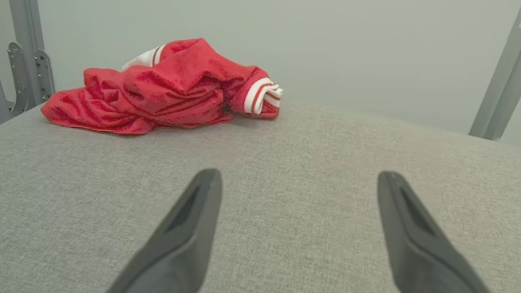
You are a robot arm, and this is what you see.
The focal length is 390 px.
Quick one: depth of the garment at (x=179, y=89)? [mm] 353mm.
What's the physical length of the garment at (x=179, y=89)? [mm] 224mm.
